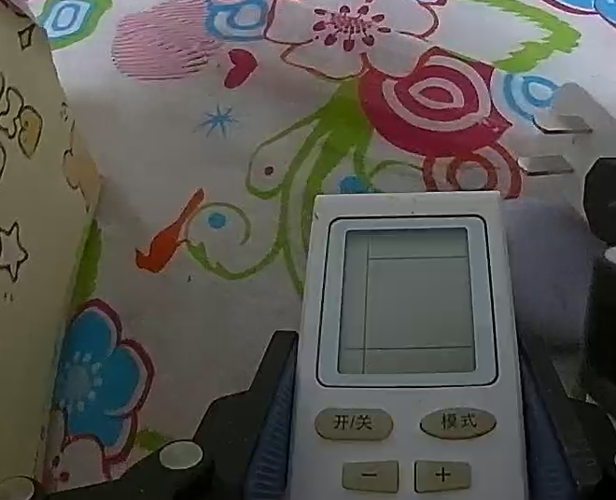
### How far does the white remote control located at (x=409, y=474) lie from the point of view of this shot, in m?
Approximately 0.096 m

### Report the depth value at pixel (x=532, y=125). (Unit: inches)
Approximately 6.9 in

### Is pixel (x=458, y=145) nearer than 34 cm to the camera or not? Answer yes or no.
Yes

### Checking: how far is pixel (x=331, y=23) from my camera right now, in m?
Approximately 0.217 m

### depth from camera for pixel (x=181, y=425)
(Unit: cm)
Approximately 13.4 cm

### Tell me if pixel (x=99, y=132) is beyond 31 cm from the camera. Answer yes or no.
No

